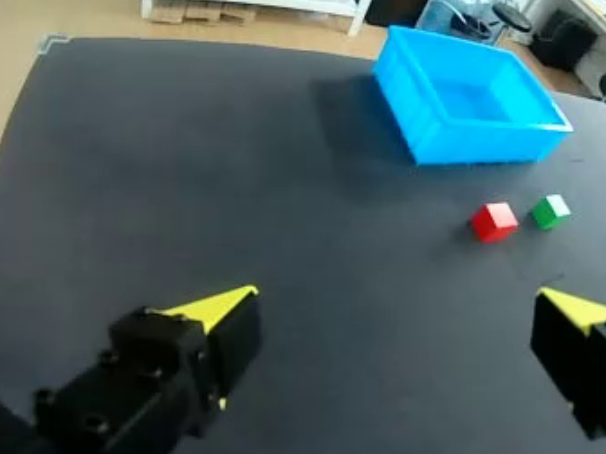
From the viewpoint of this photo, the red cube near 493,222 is 0.33 metres away.
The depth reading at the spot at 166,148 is 0.32 metres.
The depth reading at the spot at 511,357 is 0.28 metres.
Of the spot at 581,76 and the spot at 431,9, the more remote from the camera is the spot at 581,76.
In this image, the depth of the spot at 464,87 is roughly 0.49 metres.
